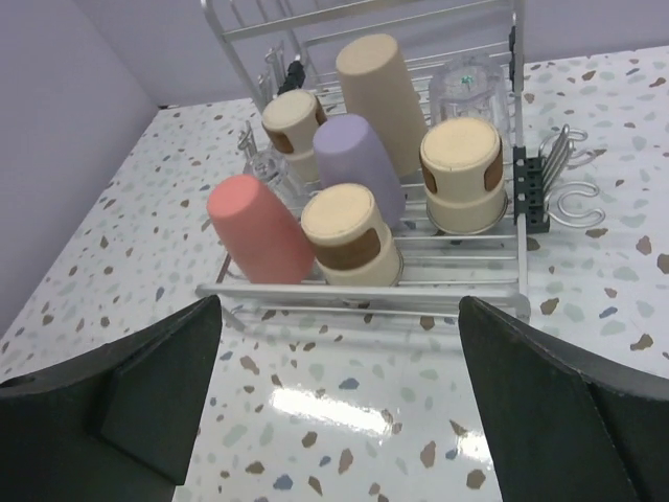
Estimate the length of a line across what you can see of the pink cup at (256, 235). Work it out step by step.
Physical size ≈ 7.0 cm
Edges: (230, 256), (288, 211)
Apparent size = √((288 − 230)² + (256 − 211)²) = 73 px
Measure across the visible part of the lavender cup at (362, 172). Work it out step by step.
Physical size ≈ 5.6 cm
Edges: (335, 184), (390, 160)
Apparent size = √((390 − 335)² + (184 − 160)²) = 60 px
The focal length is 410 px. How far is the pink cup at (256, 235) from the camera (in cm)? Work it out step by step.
Depth = focal length × physical size ÷ apparent size = 410 × 7.0 ÷ 73 = 39.3 cm
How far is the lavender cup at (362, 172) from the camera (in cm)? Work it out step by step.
Depth = focal length × physical size ÷ apparent size = 410 × 5.6 ÷ 60 = 38.3 cm
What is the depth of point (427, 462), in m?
0.334
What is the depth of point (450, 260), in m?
0.430
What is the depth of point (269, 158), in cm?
43.4
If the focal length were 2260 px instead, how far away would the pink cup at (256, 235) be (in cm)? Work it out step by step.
Depth = focal length × physical size ÷ apparent size = 2260 × 7.0 ÷ 73 = 216.7 cm
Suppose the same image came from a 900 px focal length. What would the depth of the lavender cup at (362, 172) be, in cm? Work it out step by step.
Depth = focal length × physical size ÷ apparent size = 900 × 5.6 ÷ 60 = 84.0 cm
